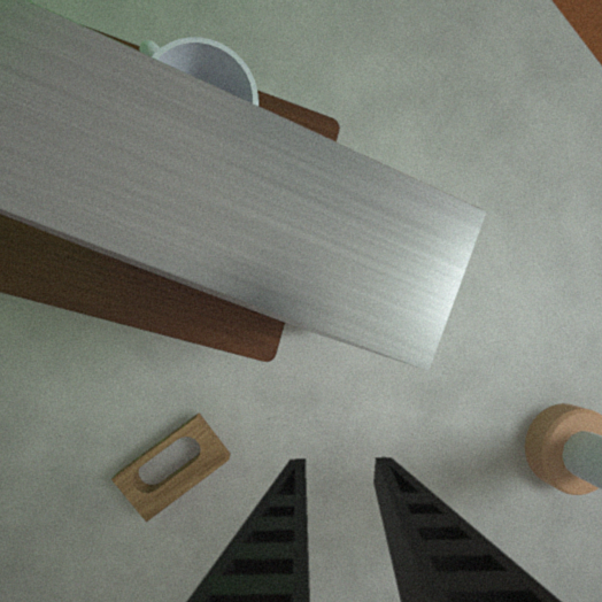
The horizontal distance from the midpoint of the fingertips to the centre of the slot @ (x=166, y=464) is 14 centimeters.
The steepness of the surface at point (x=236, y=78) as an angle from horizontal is 90 degrees.
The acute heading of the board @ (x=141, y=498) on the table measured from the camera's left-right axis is 36 degrees.
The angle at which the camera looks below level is 82 degrees.
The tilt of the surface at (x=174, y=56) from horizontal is 90 degrees.
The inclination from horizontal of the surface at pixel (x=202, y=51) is 90 degrees.
